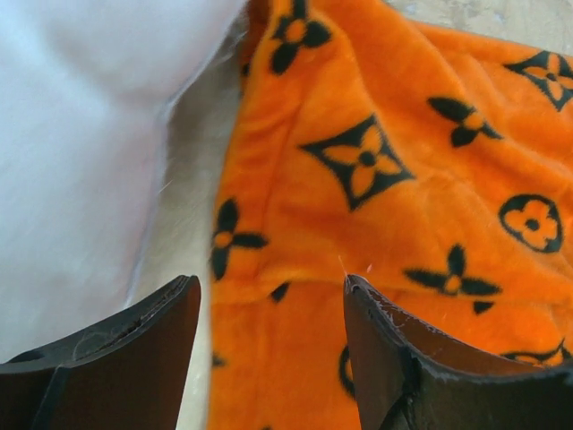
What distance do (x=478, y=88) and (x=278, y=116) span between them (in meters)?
0.141

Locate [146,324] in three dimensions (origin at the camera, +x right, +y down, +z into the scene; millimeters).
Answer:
(-34, 27, 94)

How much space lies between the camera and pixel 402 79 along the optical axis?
24.1cm

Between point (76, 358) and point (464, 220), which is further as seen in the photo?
point (464, 220)

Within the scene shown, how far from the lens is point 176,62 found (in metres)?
0.148

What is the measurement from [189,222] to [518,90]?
9.70 inches

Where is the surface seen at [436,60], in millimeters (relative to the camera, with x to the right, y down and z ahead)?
(93, -96, 237)

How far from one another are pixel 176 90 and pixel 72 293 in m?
0.086

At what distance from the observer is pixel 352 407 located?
0.255 meters

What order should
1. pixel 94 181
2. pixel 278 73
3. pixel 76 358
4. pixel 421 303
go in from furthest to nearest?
pixel 421 303
pixel 278 73
pixel 94 181
pixel 76 358

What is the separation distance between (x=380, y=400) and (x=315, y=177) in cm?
15.4

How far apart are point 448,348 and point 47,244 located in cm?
11.2

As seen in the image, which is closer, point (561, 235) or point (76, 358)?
point (76, 358)

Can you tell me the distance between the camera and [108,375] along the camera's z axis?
0.240ft

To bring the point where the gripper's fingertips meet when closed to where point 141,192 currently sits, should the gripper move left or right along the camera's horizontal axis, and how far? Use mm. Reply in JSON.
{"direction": "left", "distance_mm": 50}

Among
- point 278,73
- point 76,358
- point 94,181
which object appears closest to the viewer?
point 76,358

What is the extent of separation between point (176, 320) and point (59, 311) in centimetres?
4.2

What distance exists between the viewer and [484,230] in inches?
9.79

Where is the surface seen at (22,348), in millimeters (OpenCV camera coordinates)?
(-81, 41, 117)

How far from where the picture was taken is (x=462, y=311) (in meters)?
0.274

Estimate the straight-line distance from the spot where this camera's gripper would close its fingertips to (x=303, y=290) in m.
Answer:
0.104

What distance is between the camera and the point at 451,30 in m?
0.273

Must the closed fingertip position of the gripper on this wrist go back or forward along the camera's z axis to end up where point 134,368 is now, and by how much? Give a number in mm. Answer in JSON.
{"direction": "back", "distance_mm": 63}

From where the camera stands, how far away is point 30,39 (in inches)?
3.94

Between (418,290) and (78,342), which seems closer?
(78,342)

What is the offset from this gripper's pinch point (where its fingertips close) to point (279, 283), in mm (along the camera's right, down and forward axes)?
(2, 15, 88)

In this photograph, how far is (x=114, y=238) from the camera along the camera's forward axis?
0.457ft
